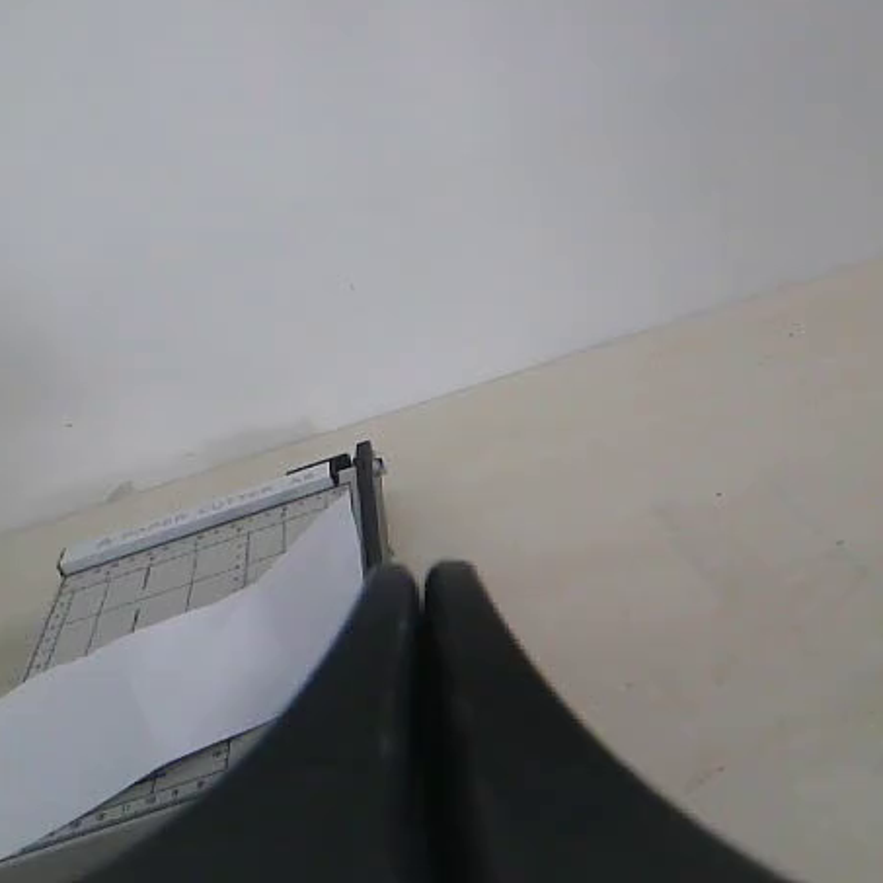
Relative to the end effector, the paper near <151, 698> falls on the left.
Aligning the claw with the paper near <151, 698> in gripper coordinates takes 0.116 m to the left and 0.208 m down.
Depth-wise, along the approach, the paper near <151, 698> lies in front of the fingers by 0.253 m.
